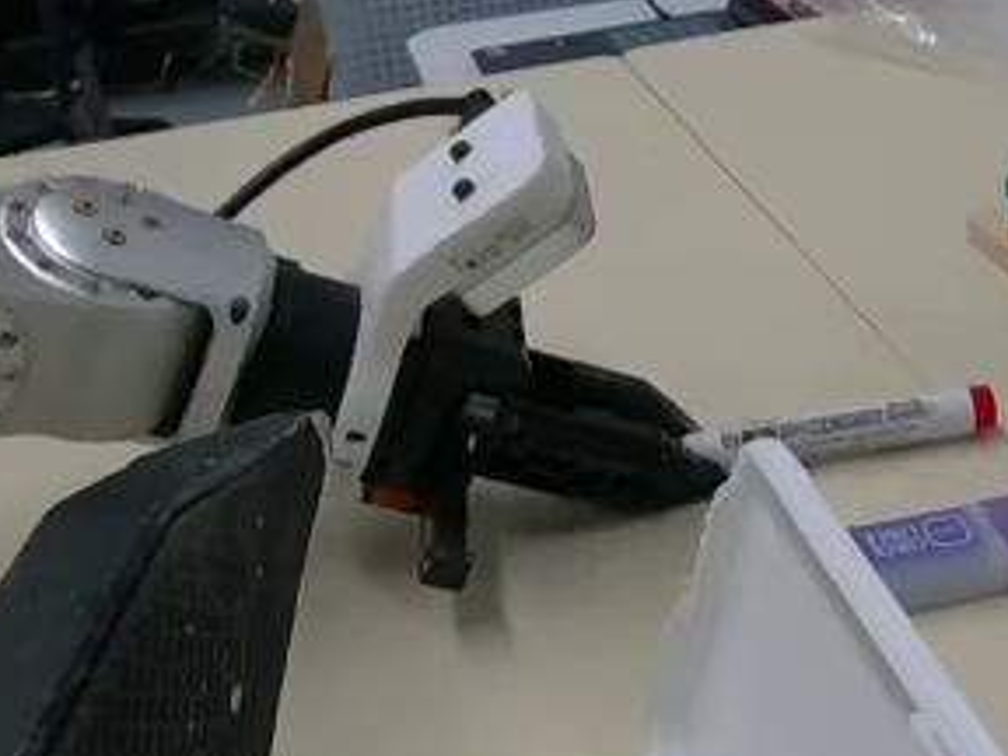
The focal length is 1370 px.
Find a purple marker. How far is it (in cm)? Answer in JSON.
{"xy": [946, 558], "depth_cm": 36.4}
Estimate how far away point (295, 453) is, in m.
0.097
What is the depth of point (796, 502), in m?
0.249
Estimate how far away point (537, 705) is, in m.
0.341
